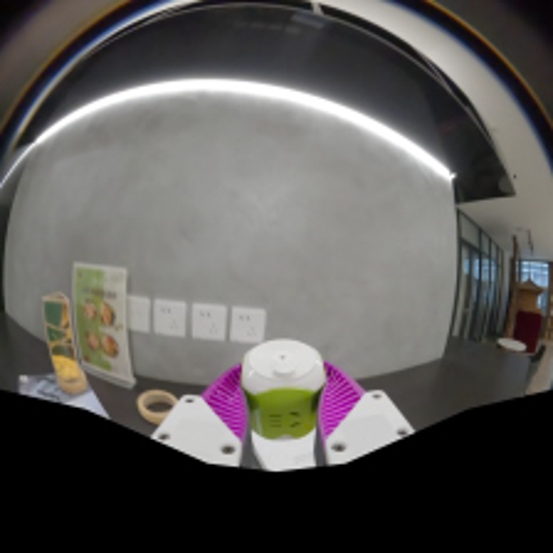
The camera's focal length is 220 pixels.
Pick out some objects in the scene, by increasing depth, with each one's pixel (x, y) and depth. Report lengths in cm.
- tape roll: [149, 396]; 37.5 cm
- white wall socket: [137, 309]; 47.2 cm
- white wall socket: [169, 317]; 49.4 cm
- white wall socket: [208, 322]; 51.9 cm
- white wall socket: [248, 324]; 54.3 cm

